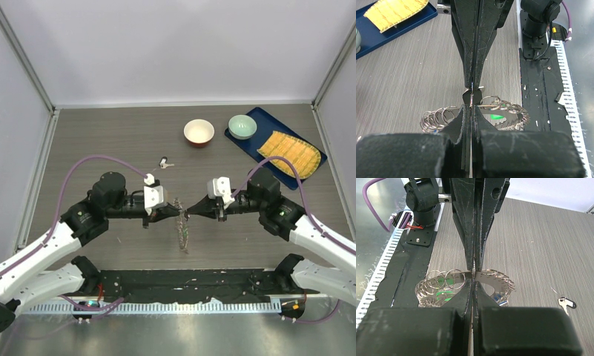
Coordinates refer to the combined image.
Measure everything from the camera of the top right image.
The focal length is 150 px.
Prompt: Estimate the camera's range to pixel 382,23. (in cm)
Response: about 50.2 cm

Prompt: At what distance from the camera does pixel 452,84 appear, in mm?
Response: about 410 mm

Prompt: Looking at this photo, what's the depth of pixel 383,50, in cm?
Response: about 48.2 cm

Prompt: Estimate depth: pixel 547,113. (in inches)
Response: about 14.1 in

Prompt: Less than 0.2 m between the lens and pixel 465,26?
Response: yes

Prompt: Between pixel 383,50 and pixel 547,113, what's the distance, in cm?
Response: about 51.5 cm

